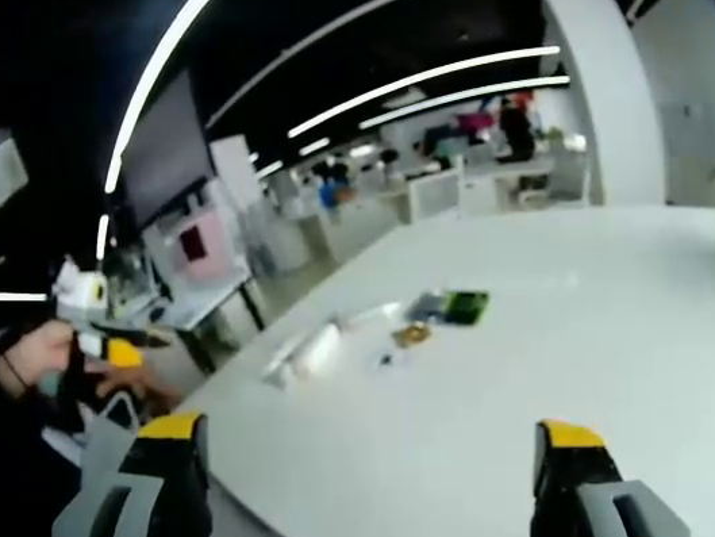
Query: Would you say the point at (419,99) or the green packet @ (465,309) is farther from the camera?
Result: the point at (419,99)
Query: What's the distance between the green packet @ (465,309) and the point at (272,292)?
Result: 3.18 meters
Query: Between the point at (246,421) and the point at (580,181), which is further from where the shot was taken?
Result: the point at (580,181)
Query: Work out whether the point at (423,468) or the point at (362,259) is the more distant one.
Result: the point at (362,259)
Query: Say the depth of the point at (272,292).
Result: 3.43 meters
